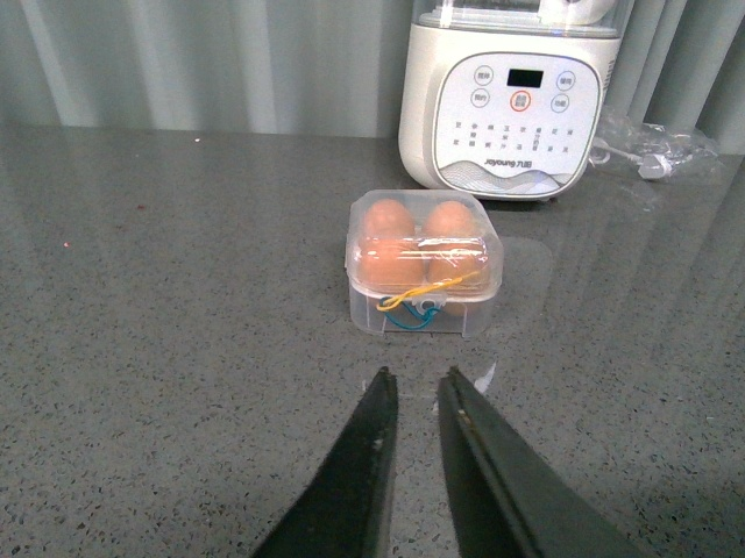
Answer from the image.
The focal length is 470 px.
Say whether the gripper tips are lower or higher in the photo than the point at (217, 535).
higher
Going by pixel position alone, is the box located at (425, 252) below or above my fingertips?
above
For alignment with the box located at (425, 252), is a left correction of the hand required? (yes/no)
no
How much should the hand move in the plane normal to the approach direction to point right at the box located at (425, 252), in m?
0.024m to the right / 0.056m down
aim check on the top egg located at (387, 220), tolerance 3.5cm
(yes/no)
no
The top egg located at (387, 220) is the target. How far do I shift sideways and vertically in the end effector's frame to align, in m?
0.002m to the right / 0.053m down
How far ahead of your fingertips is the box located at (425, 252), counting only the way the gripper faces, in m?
around 0.181m
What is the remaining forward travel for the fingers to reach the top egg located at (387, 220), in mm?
around 226mm
